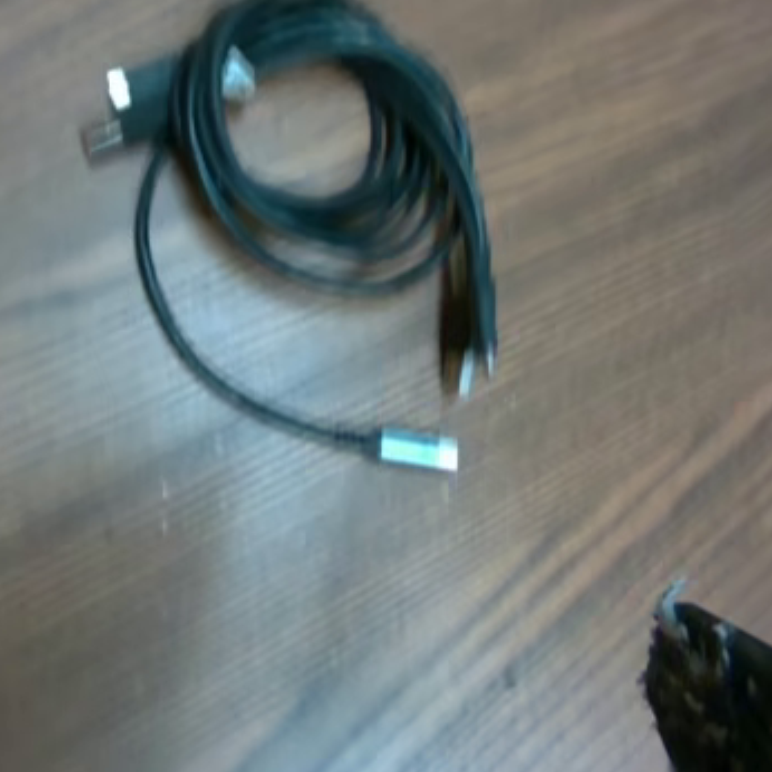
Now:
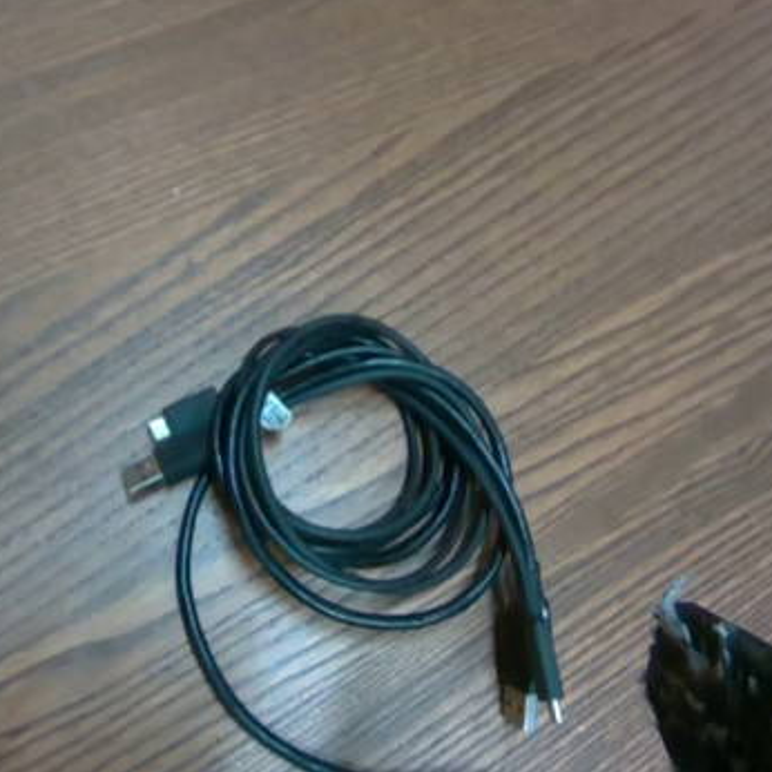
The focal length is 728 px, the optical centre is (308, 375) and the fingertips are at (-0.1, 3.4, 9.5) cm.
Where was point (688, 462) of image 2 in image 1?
[648, 177]
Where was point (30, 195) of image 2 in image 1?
out of view
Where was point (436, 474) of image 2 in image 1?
[398, 159]
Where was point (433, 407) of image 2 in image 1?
[402, 93]
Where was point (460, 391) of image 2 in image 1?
[430, 80]
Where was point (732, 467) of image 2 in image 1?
[692, 186]
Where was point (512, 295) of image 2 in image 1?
out of view
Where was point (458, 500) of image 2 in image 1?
[418, 185]
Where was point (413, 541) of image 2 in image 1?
[375, 219]
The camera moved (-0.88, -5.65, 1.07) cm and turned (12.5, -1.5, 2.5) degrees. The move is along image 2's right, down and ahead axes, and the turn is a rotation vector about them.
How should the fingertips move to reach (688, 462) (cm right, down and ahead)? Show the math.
In image 1: (648, 177)
Lens distortion: small
With the camera's turn undone = (648, 177) rotated by (-12.5, 1.5, -2.5) degrees = (653, 325)
Disparity in y = 325 - 462 = -137 px
Pixels from centre = 325 - 375 = -50 px
Depth = (focal length * move down - pixels from centre * move ahead) / disparity = (728 * (-5.65) - (-50) * 1.07) / (-137) = (-4113.2 - (-53.5)) / (-137) = -4059.7 / (-137) = 29.6 cm
Right of the camera: about 15.6 cm
Down from the camera: about 3.6 cm
From the fingertips = (right, down, depth) - fingertips = (15.6, 3.6, 29.6) - (-0.1, 3.4, 9.5) = (15.7, 0.2, 20.1) cm
Between the fingers? no
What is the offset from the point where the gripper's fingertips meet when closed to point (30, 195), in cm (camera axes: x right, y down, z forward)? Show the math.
In image 1: out of view, so can't triangulate
Depth by eye: about 28.8 cm
Right of the camera = (x - centre x) * depth / focal length = (30 - 308) * 28.8 / 728 = -11.0 cm
Down from the camera = (y - centre y) * depth / focal length = (195 - 375) * 28.8 / 728 = -7.1 cm
From the fingertips = (right, down, depth) - fingertips = (-11.0, -7.1, 28.8) - (-0.1, 3.4, 9.5) = (-10.9, -10.5, 19.3) cm
Between the fingers? no
